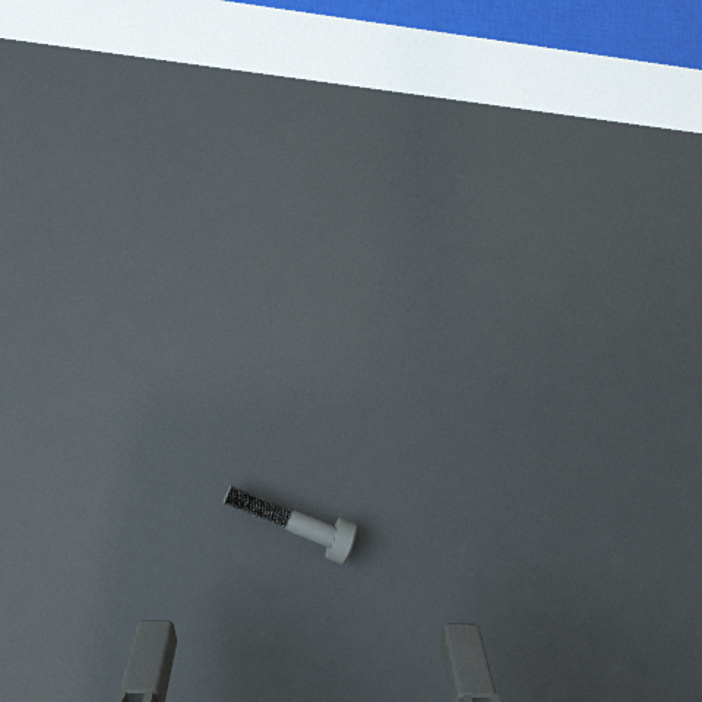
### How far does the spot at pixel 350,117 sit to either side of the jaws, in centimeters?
right 1.5 cm

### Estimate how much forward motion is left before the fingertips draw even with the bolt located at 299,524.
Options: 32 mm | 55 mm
32 mm

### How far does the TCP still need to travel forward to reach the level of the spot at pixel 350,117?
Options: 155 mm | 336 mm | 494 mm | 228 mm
155 mm

